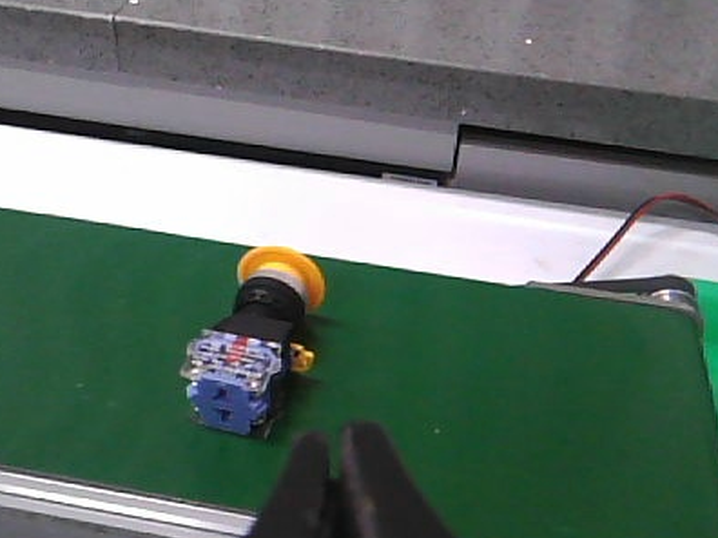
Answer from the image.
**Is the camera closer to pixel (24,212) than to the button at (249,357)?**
no

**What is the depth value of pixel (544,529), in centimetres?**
31.7

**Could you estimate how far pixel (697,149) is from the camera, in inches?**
21.8

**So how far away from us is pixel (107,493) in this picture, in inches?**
12.5

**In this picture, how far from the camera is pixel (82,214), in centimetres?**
56.0

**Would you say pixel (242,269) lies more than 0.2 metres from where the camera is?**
yes

